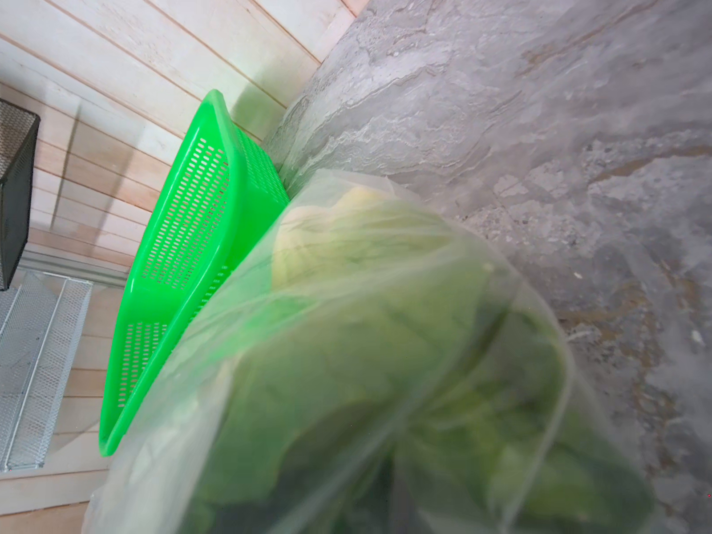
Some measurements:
[request] Depth of point (551,113) from the viewer, in m? Answer in a sentence.
[reply] It's about 0.168 m away.
[request] Pick the farther one: point (158,275) or point (611,236). Tell me briefly.
[reply] Point (158,275), I'd say.
[request] Now find how far point (573,248) is from point (95,293). Answer in m. Tell me briefly.
[reply] About 0.891 m.
